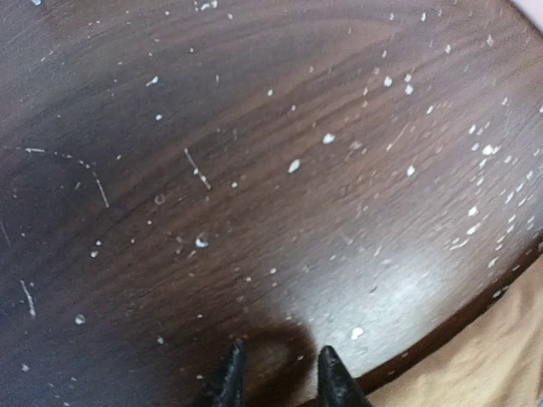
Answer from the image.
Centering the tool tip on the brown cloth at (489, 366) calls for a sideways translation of 4.5in to the right.
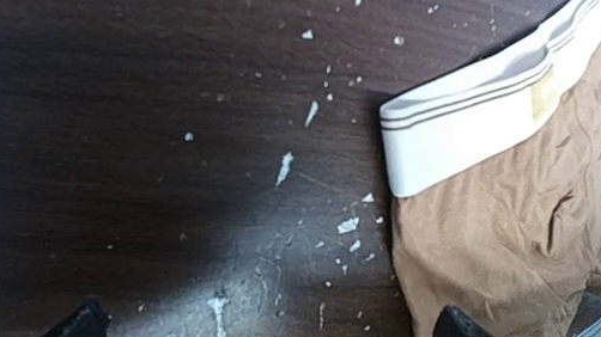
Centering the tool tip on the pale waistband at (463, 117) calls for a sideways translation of 3.6in to the right.
